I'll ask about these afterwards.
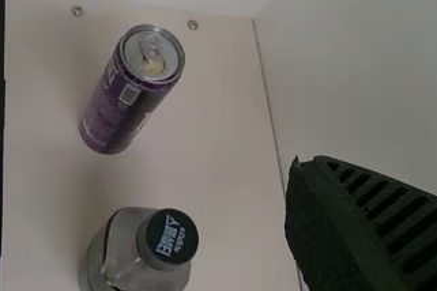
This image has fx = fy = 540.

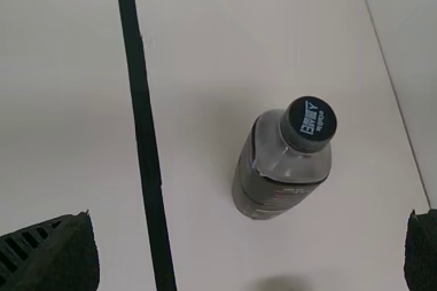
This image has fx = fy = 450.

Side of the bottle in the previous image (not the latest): left.
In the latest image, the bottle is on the right.
